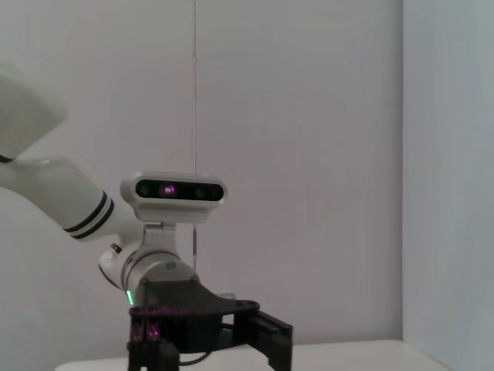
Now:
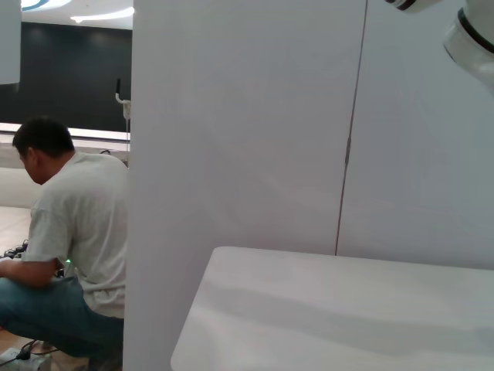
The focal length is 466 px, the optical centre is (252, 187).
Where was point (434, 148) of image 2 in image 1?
[276, 232]
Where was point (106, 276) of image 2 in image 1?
out of view
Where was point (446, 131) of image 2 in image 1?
[285, 215]
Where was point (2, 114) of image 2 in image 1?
out of view
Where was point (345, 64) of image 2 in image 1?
[184, 160]
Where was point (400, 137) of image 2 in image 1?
[245, 224]
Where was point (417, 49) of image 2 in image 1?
[249, 143]
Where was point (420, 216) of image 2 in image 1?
[273, 299]
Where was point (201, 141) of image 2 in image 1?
[38, 249]
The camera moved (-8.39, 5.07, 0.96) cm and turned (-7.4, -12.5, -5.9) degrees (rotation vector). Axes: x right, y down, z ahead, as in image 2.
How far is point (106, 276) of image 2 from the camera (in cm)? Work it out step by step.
Same point in image 1: out of view, so can't triangulate
Depth ~ 136.0 cm
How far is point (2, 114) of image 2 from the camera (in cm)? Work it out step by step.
Same point in image 1: out of view, so can't triangulate
Depth ~ 452.8 cm
